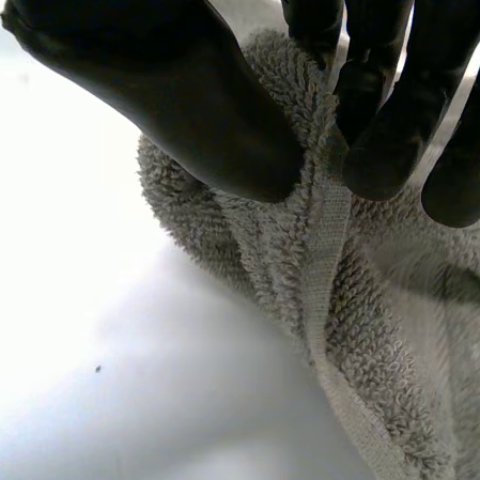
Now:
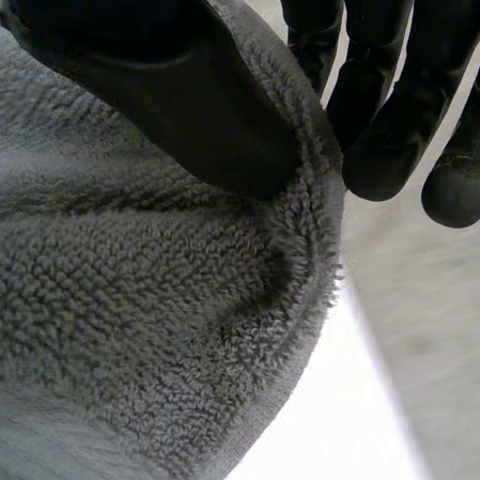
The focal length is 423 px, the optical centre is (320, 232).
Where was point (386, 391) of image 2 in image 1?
out of view
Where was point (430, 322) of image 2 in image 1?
out of view
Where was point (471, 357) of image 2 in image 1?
out of view
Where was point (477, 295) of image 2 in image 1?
out of view
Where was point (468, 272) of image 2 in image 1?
out of view
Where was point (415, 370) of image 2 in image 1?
out of view
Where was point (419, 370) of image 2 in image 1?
out of view
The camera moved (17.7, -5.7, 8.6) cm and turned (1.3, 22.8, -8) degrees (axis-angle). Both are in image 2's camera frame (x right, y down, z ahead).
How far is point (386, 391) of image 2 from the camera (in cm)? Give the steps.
Match in image 1: out of view, so can't triangulate
Depth by eye ≈ 59.2 cm
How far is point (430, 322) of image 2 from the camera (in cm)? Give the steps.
Match in image 1: out of view, so can't triangulate
Depth by eye ≈ 56.9 cm
